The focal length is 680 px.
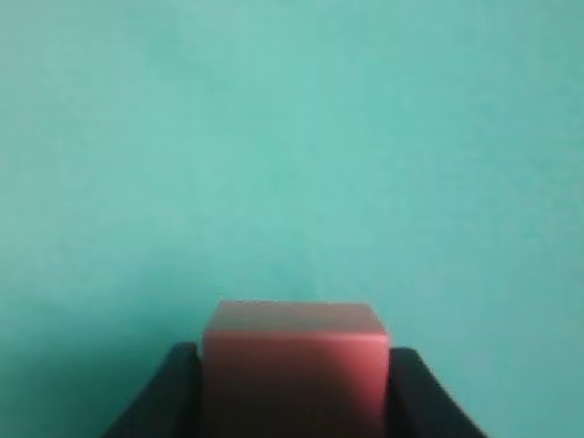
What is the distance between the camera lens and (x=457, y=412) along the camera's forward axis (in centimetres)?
9.5

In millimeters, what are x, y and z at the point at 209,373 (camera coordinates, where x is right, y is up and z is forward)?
(-12, -23, 103)

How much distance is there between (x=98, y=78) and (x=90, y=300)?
63 mm

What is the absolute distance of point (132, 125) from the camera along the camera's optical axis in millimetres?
189

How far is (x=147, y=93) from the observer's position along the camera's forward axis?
188 mm

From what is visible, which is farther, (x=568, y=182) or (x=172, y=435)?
(x=568, y=182)

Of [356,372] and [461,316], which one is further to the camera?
[461,316]

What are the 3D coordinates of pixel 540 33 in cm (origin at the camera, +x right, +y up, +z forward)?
(6.5, 4.9, 17.8)

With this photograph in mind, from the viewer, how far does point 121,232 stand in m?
0.19

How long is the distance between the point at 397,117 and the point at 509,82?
3.1 centimetres

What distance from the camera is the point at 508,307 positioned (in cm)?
18.7

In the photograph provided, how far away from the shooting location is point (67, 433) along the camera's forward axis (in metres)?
0.20

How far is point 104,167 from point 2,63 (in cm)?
4.0

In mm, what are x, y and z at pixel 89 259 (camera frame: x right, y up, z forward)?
(-58, -12, 195)

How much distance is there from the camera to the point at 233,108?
0.611 feet

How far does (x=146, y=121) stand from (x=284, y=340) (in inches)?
4.16

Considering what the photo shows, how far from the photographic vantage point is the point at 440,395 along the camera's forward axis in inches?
3.91

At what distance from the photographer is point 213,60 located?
0.607ft

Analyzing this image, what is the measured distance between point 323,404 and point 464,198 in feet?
0.32

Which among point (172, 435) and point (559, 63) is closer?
point (172, 435)

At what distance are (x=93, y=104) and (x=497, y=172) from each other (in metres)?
0.11
